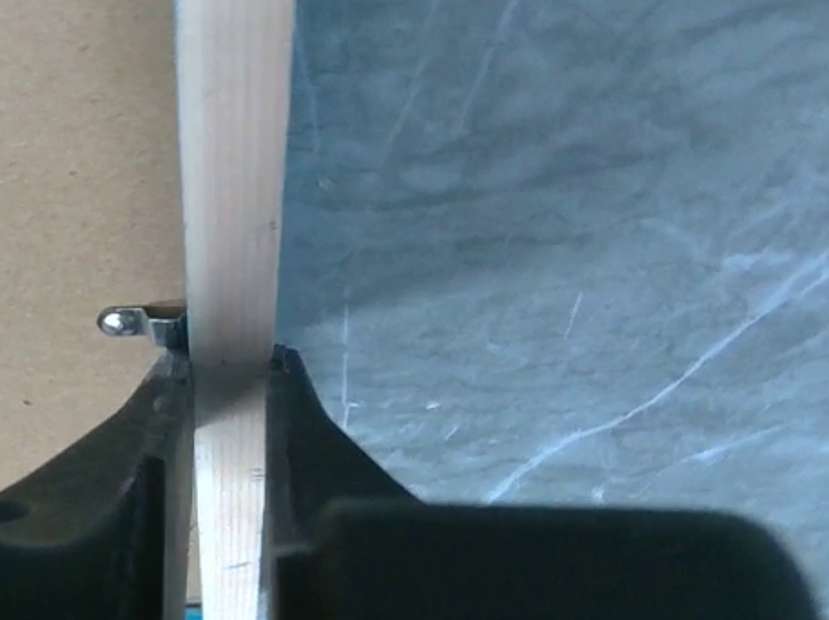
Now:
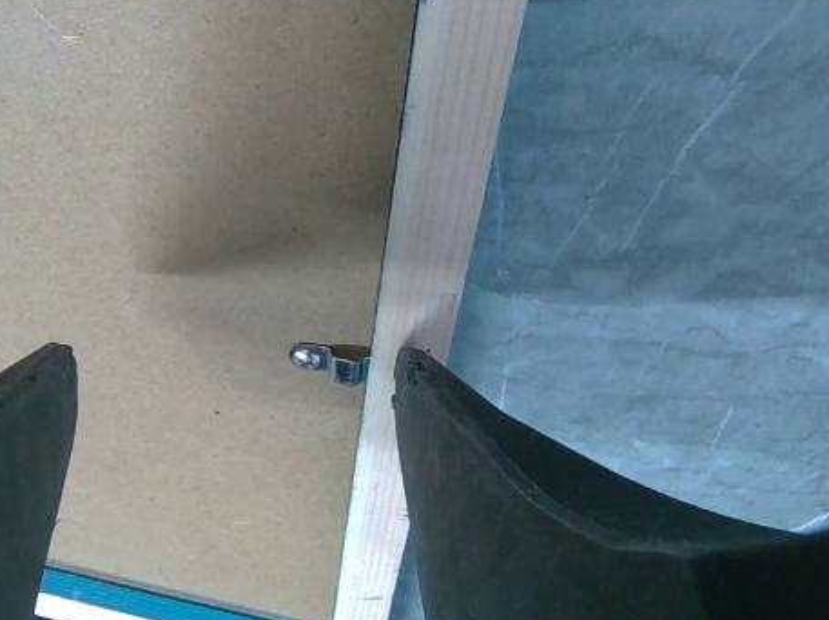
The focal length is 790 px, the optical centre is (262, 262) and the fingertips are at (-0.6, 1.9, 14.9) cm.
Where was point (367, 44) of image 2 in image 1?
out of view
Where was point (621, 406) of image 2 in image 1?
[471, 311]
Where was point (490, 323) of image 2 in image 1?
[320, 244]
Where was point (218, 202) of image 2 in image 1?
out of view
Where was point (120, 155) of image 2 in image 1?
out of view
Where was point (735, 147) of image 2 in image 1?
[562, 1]
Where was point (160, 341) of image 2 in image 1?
out of view
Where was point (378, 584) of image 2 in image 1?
[242, 551]
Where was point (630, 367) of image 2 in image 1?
[476, 267]
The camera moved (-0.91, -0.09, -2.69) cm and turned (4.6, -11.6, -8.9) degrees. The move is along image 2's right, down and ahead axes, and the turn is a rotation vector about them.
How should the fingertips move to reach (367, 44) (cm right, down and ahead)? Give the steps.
Same point in image 1: out of view, so can't triangulate
Estimated depth ≈ 13.5 cm
Right of the camera = (x - centre x) · depth / focal length = (367 - 262) · 13.5 / 790 = 1.8 cm
Down from the camera = (y - centre y) · depth / focal length = (44 - 262) · 13.5 / 790 = -3.7 cm
Offset = (right, down, depth) - fingertips = (1.8, -3.7, 13.5) - (-0.6, 1.9, 14.9) = (2.4, -5.6, -1.4) cm
Is that point where the fingertips would close? no
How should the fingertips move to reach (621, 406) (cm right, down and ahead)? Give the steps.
Same point in image 1: (471, 311)
Lens distortion: small
Corrected for the turn = (471, 311) rotated by (-4.6, 11.6, 8.9) degrees = (641, 429)
Disparity in y = 429 - 406 = 23 px
Pixels from centre = 429 - 262 = 167 px
Depth = (focal length · move down - pixels from centre · move ahead) / disparity = (790 · (-0.09) - 167 · (-2.69)) / 23 = (-71.1 - (-449.23)) / 23 = 378.13 / 23 = 16.4 cm
Right of the camera = (x - centre x) · depth / focal length = (621 - 262) · 16.4 / 790 = 7.5 cm
Down from the camera = (y - centre y) · depth / focal length = (406 - 262) · 16.4 / 790 = 3.0 cm
Offset = (right, down, depth) - fingertips = (7.5, 3.0, 16.4) - (-0.6, 1.9, 14.9) = (8.1, 1.1, 1.5) cm
Is that point where the fingertips would close? no
